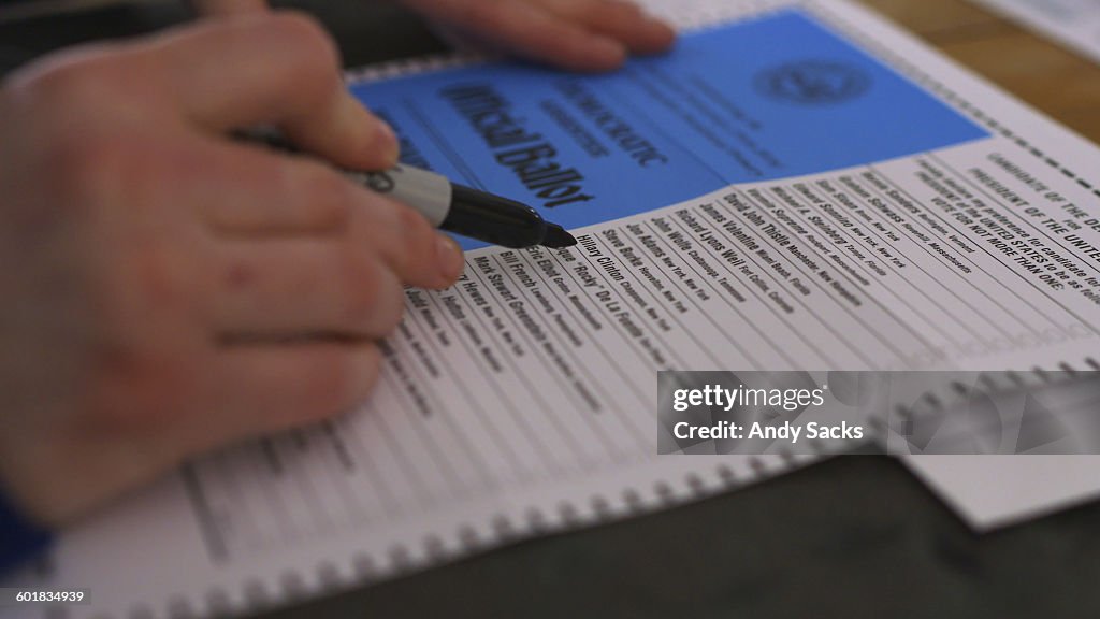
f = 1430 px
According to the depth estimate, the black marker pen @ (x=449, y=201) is 383 millimetres from the camera.
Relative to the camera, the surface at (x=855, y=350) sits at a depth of 374 millimetres.
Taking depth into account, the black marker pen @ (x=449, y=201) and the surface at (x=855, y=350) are 114 millimetres apart.
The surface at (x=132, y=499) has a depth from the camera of 337 millimetres.
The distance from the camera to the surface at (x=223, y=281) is 330 millimetres.
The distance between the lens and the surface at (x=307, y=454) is 347 millimetres.
